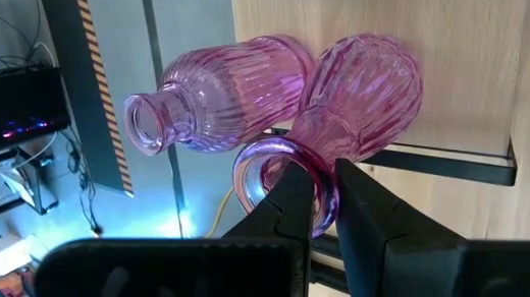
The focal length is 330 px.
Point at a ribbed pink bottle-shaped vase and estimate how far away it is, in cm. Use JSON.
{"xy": [227, 94], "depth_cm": 17.1}
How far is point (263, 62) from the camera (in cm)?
19.6
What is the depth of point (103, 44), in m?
1.971
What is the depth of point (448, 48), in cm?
19.5
